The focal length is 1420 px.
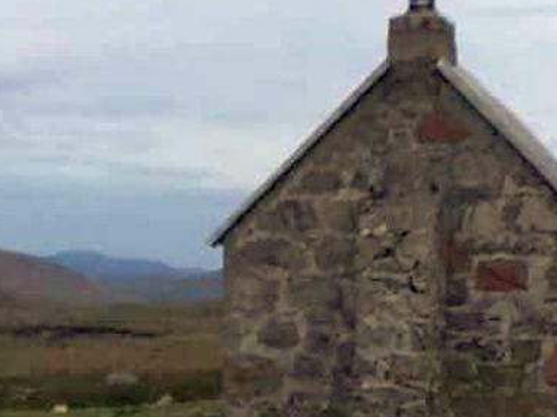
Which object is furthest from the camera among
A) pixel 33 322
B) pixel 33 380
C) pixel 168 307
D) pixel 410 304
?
pixel 168 307

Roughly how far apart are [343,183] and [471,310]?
96.9 inches

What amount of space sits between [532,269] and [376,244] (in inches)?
80.0

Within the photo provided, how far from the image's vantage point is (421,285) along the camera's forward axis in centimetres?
1809

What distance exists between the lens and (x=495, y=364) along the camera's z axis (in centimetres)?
1811

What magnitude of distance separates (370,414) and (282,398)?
182 centimetres

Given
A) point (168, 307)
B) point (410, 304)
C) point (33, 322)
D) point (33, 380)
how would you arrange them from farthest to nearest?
point (168, 307) > point (33, 322) > point (33, 380) > point (410, 304)

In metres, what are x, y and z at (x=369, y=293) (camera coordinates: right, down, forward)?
(1.16, 1.08, 18.15)

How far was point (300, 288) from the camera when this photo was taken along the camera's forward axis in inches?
758

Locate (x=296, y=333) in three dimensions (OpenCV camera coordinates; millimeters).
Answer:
(244, 1690, 19294)

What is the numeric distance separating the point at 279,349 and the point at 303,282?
3.22 feet

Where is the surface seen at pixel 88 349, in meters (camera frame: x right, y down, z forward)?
(-5.94, 4.41, 45.06)

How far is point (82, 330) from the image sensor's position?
5557 centimetres

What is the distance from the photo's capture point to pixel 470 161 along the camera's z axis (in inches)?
726

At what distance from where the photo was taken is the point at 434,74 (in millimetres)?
18787

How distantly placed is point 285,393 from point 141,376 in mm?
15462

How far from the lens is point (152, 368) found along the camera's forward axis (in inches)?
1442

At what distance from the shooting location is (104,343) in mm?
48563

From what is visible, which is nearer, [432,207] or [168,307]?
[432,207]

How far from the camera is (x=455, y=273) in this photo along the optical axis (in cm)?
1845

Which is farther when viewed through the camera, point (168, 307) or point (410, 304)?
point (168, 307)

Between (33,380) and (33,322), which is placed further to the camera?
(33,322)

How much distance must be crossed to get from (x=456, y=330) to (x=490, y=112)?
289 cm
